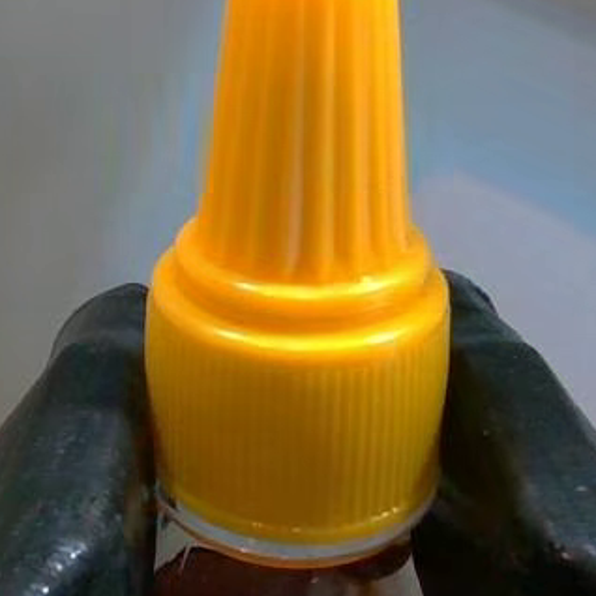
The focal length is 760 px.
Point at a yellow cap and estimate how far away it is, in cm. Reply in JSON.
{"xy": [298, 302], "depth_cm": 5.9}
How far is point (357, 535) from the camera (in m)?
0.065
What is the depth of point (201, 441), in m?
0.064
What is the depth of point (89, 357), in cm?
7.2
